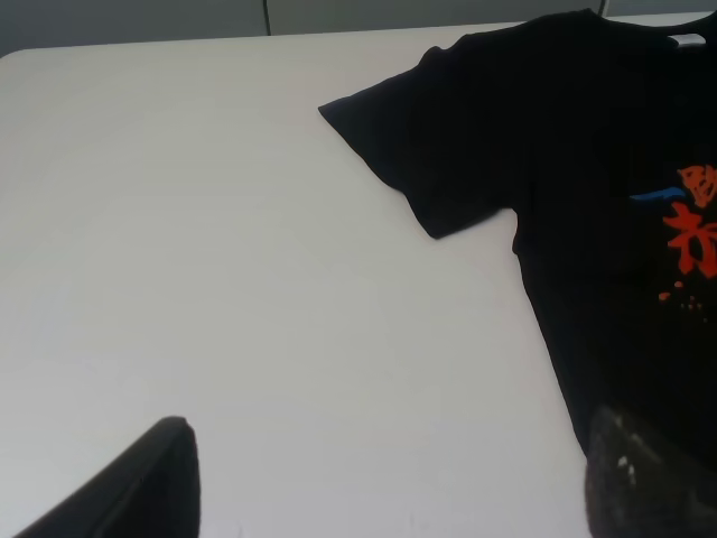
Looking at this photo, what's the depth of pixel x=529, y=124?
Answer:
56.9 cm
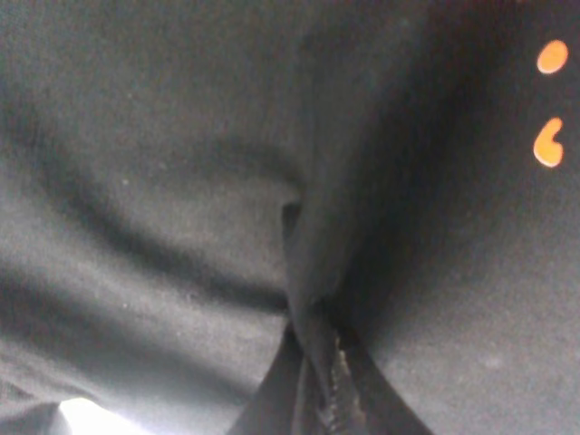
Looking at this photo, what's the depth of pixel x=192, y=188?
Answer:
12.1 cm
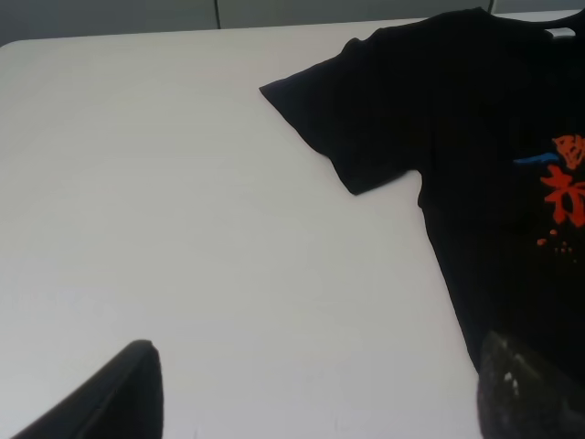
Looking at this photo, what's the depth of pixel x=256, y=177?
Answer:
52.4 cm
